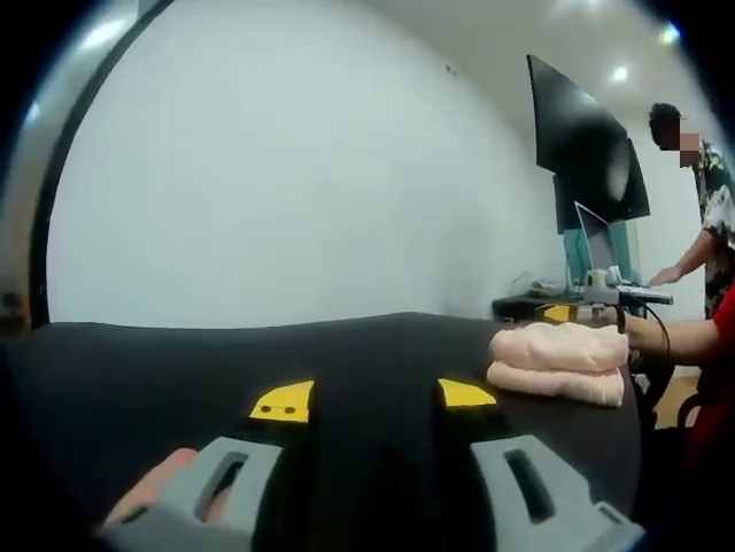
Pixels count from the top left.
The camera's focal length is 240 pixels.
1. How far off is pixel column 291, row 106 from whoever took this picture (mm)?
575
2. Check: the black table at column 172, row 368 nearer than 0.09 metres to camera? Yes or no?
No.
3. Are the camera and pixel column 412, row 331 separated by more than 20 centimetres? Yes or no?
Yes.
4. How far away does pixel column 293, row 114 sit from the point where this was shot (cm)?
58.3
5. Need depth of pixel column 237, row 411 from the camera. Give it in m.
0.166
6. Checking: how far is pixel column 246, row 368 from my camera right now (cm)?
27.2
